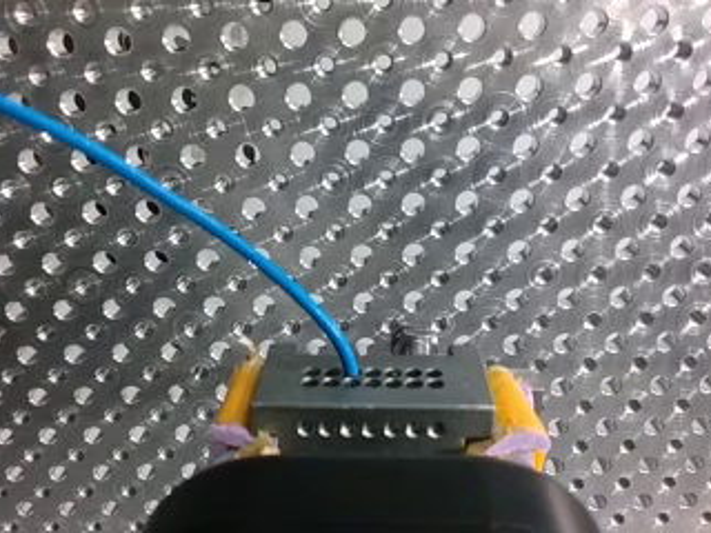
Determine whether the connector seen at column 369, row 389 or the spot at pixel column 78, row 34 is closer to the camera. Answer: The connector seen at column 369, row 389.
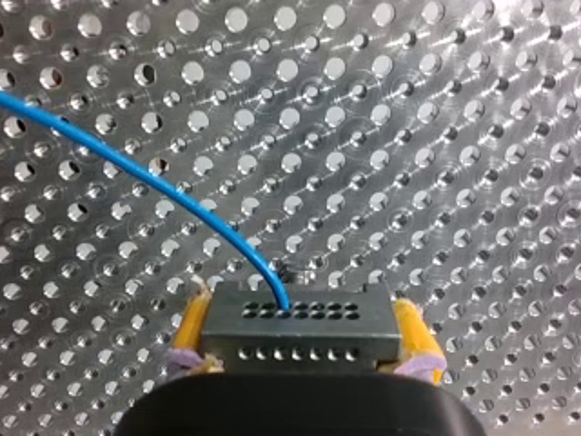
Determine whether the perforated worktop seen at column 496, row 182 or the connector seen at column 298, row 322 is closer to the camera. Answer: The connector.
